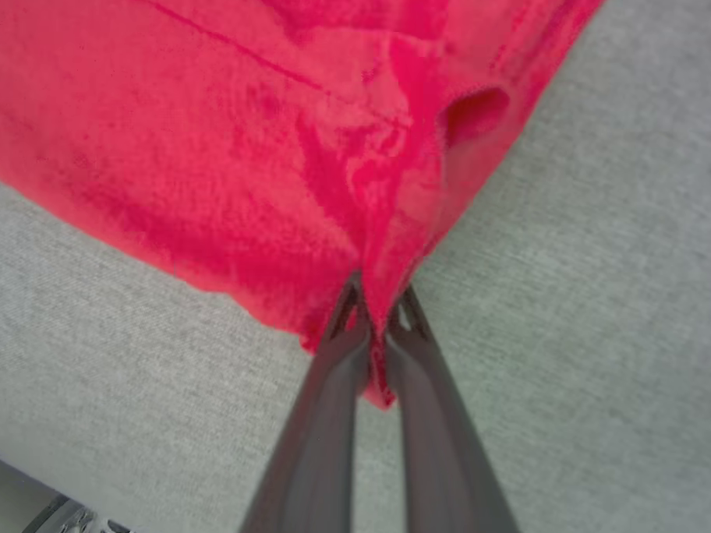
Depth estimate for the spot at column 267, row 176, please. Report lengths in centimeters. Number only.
10.1
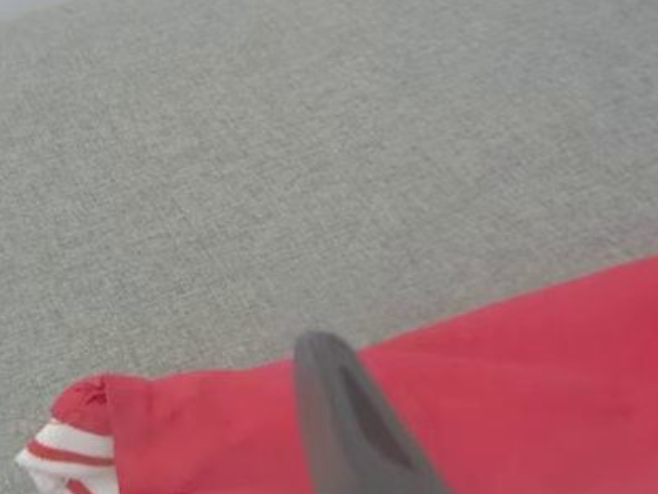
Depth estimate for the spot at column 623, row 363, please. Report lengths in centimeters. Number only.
24.7
